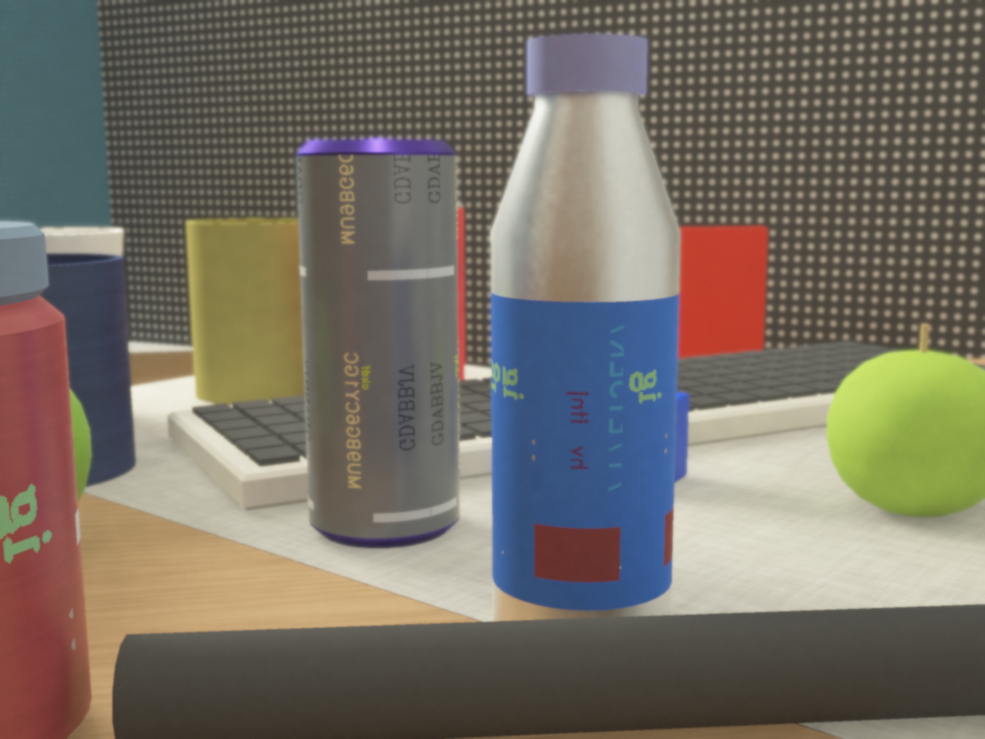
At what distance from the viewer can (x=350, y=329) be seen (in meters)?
0.355

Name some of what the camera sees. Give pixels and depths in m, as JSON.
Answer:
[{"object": "bottle", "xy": [584, 346], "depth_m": 0.268}, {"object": "mug", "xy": [245, 309], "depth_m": 0.592}]

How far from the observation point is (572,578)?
0.913 feet

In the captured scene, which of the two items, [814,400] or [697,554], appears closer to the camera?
[697,554]

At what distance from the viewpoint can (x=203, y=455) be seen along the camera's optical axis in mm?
461

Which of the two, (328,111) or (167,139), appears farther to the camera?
(167,139)

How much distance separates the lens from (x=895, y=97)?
11.592ft

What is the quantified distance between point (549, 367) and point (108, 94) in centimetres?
507.3

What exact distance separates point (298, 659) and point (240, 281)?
0.383m

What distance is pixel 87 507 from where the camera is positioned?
1.380 ft

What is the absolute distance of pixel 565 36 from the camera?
266 millimetres

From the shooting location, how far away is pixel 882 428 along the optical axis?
381 millimetres

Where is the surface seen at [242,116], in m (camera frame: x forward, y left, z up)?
(4.609, 1.037, 1.050)

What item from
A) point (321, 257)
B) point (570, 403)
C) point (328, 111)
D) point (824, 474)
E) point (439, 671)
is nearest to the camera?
point (439, 671)

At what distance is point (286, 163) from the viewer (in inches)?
179.27

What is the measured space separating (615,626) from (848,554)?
0.491 feet

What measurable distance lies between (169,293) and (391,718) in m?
4.917

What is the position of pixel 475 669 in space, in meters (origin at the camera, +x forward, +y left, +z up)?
(0.235, 0.004, -0.063)
